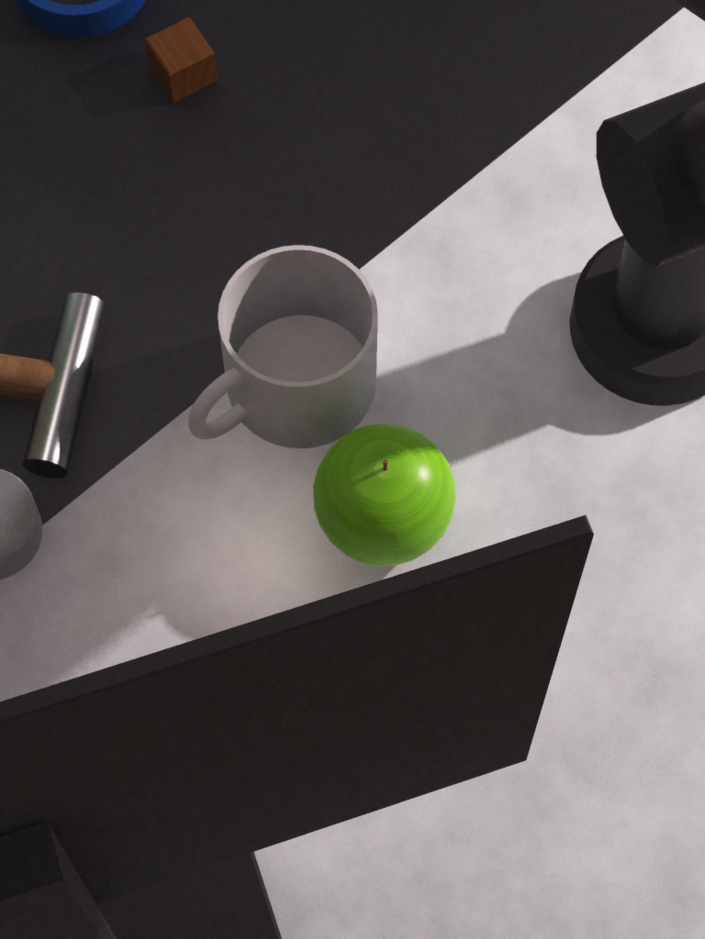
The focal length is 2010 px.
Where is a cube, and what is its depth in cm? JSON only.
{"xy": [181, 59], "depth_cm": 125.9}
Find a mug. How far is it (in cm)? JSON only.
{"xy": [296, 340], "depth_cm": 121.3}
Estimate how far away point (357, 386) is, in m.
1.15
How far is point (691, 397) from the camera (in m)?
1.19
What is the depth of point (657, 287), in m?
1.11
